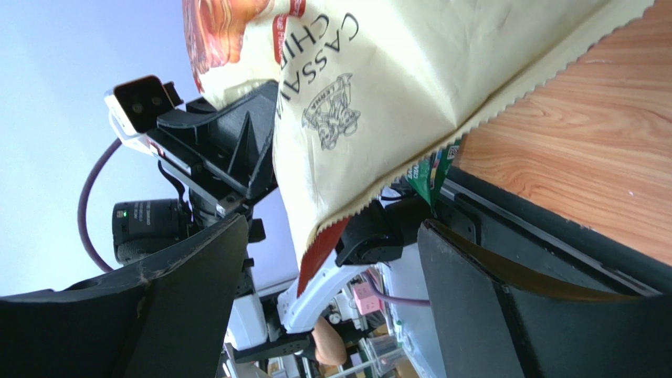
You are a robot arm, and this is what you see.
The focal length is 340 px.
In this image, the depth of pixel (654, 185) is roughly 195 mm.
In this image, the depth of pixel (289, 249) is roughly 797 mm.
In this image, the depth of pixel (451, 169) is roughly 415 mm.
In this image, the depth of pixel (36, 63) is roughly 557 mm.
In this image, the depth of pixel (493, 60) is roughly 106 mm.
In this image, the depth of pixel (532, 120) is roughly 268 mm.
